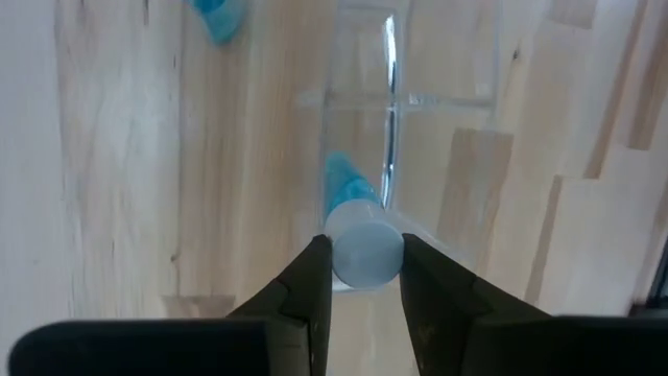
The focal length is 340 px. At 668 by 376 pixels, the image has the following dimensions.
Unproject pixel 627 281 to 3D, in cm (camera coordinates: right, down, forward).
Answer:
(25.7, 8.0, 29.5)

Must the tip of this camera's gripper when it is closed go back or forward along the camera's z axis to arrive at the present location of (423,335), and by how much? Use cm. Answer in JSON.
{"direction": "back", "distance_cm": 2.8}

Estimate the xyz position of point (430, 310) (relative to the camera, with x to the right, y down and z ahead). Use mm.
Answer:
(21, 27, 77)

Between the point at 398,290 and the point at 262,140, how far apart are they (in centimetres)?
13.7

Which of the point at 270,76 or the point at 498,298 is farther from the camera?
the point at 270,76

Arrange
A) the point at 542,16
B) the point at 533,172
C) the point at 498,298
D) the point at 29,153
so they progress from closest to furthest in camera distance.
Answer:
1. the point at 498,298
2. the point at 29,153
3. the point at 542,16
4. the point at 533,172

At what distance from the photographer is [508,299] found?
0.214ft

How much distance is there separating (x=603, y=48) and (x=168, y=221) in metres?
0.306

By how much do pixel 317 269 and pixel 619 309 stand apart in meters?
0.352

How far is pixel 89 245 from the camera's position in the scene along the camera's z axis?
0.178 m

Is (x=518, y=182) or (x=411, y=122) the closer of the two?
(x=411, y=122)

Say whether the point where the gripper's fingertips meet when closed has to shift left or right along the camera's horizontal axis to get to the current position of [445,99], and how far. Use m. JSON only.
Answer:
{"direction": "right", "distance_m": 0.058}

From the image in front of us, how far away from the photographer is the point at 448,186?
22.6 centimetres

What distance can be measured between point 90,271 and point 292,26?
0.171 m

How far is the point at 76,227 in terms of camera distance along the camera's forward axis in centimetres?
17.4

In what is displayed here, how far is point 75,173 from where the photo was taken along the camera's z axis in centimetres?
16.9

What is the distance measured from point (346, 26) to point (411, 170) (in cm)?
9.4

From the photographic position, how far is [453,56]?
0.677 ft

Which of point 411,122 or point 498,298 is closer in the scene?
point 498,298

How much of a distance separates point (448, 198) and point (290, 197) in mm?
106

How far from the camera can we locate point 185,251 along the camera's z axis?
0.191m

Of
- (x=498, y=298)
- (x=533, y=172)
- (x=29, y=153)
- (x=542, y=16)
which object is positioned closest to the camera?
(x=498, y=298)

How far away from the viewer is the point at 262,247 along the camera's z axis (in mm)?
202

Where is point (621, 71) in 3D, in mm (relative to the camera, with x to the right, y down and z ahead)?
(206, -86, 241)

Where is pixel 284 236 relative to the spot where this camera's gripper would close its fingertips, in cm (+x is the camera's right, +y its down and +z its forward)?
(-4.1, 0.8, 9.5)

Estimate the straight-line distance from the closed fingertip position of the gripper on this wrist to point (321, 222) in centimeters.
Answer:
10.0

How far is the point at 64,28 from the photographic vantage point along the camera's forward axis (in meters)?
0.155
